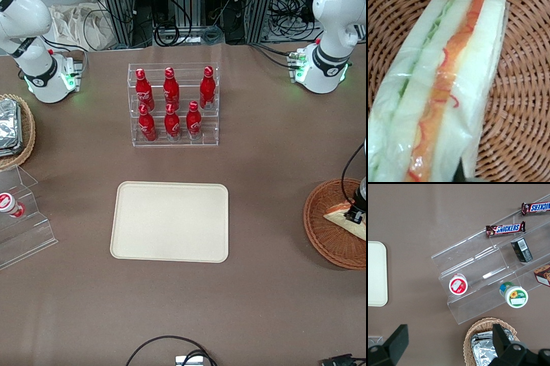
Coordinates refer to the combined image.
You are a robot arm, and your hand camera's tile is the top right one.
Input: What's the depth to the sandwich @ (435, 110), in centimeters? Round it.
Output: about 14 centimeters
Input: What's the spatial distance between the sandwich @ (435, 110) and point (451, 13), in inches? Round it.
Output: about 3 inches
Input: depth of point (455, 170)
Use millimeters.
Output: about 135 millimeters
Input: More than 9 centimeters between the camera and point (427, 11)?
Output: yes
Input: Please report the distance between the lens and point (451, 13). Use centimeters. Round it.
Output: about 17 centimeters
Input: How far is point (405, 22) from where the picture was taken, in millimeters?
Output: about 211 millimeters
